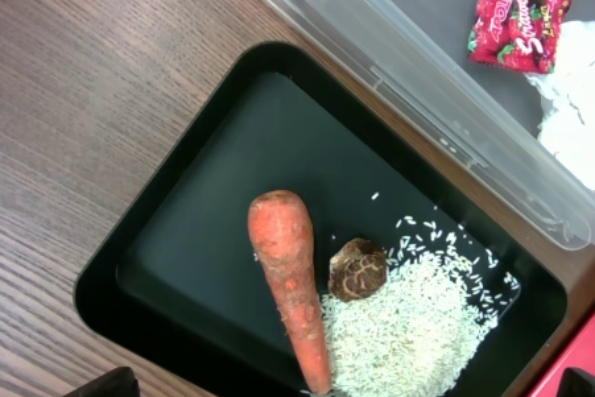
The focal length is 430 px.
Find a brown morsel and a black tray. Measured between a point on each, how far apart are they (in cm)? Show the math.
Brown morsel: pixel (356, 269), depth ≈ 27.4 cm
Black tray: pixel (180, 251), depth ≈ 26.9 cm
Gap in the image plane ≈ 11.2 cm
Depth gap = 27.4 - 26.9 = 0.5 cm
Distance = √(gap in the image plane² + depth gap²) = √(11.2² + 0.5²) = 11.2 cm
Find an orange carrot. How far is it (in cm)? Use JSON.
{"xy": [288, 285], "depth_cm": 25.9}
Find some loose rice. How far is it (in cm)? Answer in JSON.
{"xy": [410, 323], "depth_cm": 31.5}
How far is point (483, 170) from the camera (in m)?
0.294
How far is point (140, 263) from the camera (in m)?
0.265
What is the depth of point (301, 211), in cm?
24.5
